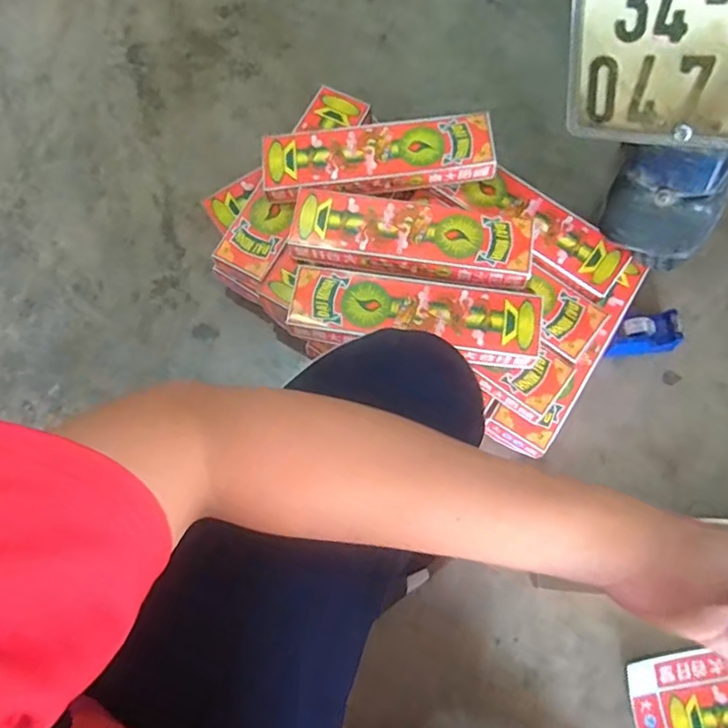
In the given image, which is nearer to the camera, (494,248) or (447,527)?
(447,527)

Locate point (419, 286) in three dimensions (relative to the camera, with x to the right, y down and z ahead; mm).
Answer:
(71, -97, 719)

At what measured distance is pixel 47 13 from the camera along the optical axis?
107.9 centimetres

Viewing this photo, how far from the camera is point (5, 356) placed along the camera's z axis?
873mm

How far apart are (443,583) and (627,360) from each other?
412mm

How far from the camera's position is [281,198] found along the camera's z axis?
2.601 ft

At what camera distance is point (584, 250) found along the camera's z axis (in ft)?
2.51

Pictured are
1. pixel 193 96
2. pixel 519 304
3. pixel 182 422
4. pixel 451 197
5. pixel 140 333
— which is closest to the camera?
pixel 182 422

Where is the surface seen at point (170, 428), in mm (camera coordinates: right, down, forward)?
(-93, 31, 274)

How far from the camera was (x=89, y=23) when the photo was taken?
3.495ft

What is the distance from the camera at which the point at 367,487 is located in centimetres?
28.9

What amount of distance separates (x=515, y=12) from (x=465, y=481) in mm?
1040

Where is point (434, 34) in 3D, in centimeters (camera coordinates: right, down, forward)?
(12.9, -59.7, 103.4)

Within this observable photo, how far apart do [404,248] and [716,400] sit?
49.8 centimetres

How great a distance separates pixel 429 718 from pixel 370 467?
57.8 cm

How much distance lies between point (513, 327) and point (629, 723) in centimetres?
51.6

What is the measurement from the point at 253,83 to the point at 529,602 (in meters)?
0.94

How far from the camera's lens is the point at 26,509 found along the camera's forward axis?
0.20 meters

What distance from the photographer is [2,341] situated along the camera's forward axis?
2.885 feet

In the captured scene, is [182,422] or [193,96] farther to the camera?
[193,96]

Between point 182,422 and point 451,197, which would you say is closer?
point 182,422

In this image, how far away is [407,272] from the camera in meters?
0.74

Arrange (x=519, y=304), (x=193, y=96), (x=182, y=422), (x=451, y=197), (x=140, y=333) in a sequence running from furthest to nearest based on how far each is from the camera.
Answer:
(x=193, y=96)
(x=140, y=333)
(x=451, y=197)
(x=519, y=304)
(x=182, y=422)
